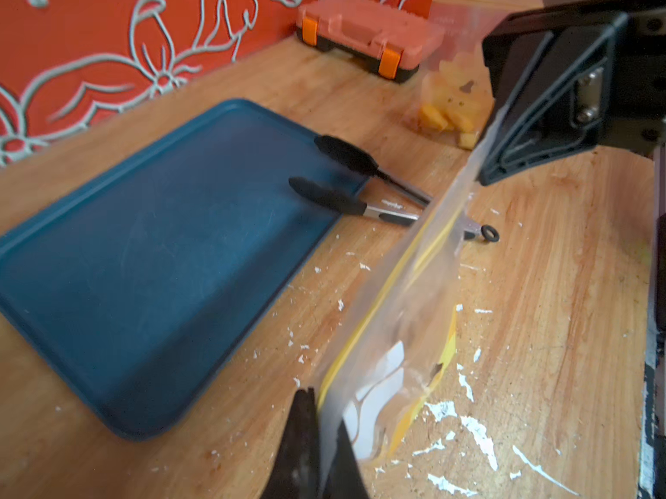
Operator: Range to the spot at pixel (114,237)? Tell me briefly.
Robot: In this image, the depth of the spot at pixel (114,237) is roughly 30.9 centimeters.
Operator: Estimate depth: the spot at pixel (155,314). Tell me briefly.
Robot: Seen from the camera, the spot at pixel (155,314) lies at a depth of 26.9 centimeters.
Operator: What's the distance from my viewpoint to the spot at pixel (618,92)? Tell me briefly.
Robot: The spot at pixel (618,92) sits 15.5 centimeters from the camera.
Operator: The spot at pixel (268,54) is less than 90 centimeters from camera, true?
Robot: Yes
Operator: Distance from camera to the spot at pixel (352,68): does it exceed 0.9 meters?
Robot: No
